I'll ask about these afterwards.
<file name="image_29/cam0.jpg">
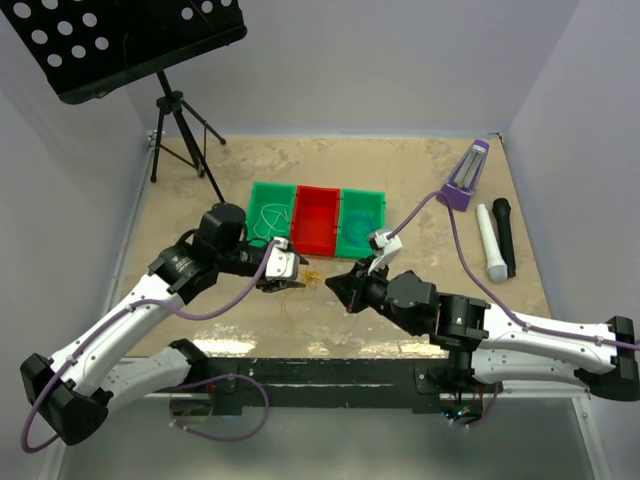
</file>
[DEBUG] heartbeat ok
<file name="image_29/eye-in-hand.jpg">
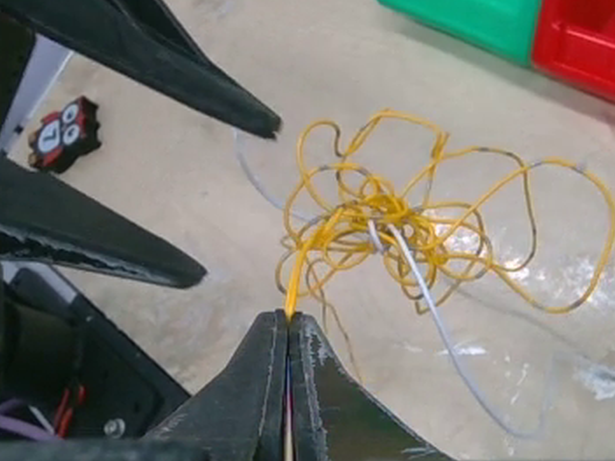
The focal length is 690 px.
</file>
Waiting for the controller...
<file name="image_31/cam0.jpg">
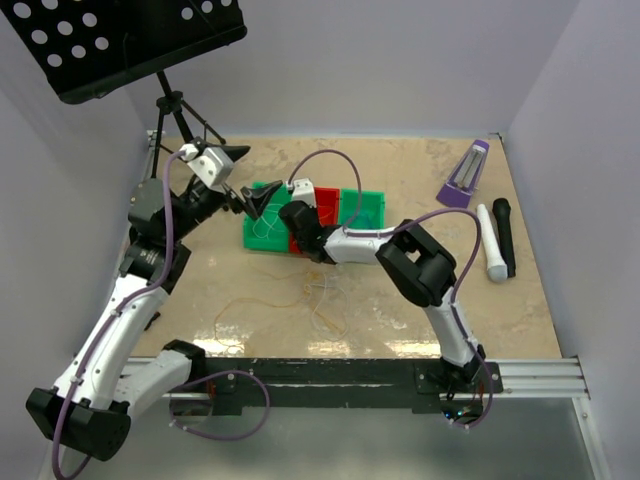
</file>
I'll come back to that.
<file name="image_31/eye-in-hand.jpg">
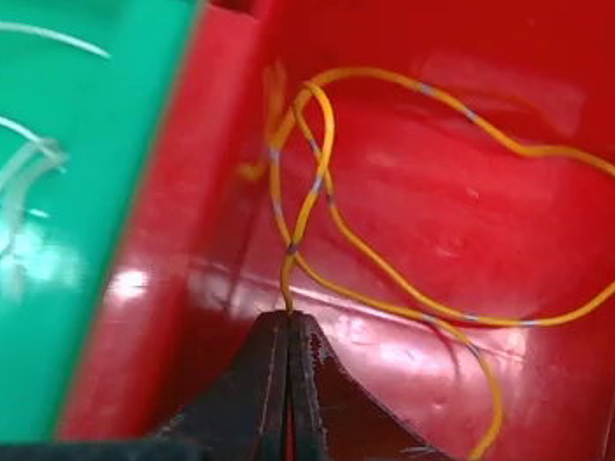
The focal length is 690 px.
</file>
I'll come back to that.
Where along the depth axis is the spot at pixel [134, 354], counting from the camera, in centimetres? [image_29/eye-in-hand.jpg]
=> About 47.7 centimeters.
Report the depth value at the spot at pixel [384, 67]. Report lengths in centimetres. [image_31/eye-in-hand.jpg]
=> About 15.8 centimeters.
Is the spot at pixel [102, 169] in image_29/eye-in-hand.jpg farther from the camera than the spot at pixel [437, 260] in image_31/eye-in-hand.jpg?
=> Yes.
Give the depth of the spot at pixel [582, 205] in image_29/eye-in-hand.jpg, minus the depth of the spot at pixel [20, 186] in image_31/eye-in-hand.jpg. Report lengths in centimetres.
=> 20.1 centimeters.
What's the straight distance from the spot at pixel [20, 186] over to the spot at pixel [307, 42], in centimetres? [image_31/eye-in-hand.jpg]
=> About 7.8 centimeters.
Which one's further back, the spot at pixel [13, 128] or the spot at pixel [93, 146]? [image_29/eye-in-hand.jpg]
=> The spot at pixel [13, 128].
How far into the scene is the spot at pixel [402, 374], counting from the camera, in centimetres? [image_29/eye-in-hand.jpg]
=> About 38.3 centimeters.
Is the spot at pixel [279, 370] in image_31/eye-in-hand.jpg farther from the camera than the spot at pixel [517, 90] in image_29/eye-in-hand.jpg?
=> No.
